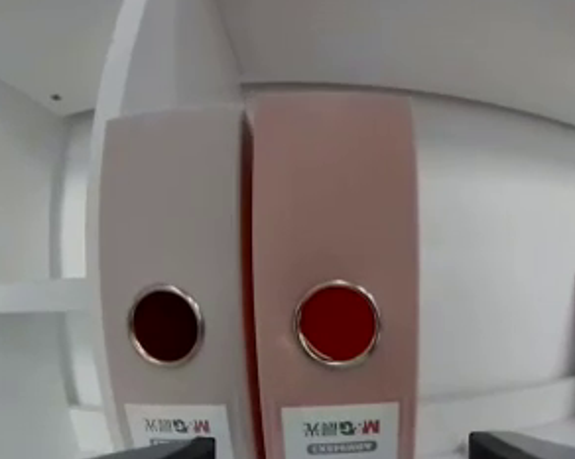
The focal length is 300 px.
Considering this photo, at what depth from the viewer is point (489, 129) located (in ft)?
1.222

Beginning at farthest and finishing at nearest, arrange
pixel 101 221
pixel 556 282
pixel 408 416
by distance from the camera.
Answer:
pixel 556 282
pixel 101 221
pixel 408 416

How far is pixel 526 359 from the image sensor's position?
31.7 cm

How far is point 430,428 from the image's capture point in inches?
11.79

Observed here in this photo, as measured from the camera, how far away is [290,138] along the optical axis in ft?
0.354

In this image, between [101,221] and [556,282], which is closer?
[101,221]

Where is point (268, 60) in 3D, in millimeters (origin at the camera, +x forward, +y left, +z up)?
(346, 27, 200)

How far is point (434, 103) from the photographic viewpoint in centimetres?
38.2

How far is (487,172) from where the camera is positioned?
0.363 metres

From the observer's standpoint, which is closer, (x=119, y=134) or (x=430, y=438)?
(x=119, y=134)

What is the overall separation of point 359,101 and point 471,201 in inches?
13.19

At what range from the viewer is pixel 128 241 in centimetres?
11.1

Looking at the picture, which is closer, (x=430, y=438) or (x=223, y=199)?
(x=223, y=199)

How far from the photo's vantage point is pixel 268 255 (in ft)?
0.340

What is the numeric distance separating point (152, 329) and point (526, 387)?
0.479 meters

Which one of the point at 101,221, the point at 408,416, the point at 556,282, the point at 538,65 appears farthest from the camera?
the point at 556,282

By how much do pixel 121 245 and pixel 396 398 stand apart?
11.9cm

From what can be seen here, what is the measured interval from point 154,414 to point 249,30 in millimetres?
338

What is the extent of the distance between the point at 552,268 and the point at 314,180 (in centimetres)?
45.0

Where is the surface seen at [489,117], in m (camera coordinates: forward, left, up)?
(0.375, -0.285, 0.179)

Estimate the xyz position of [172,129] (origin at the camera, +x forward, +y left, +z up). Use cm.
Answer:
(11.6, 4.5, 3.9)

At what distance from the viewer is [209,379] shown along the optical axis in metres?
0.101

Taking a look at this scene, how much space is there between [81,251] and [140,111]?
32.5cm
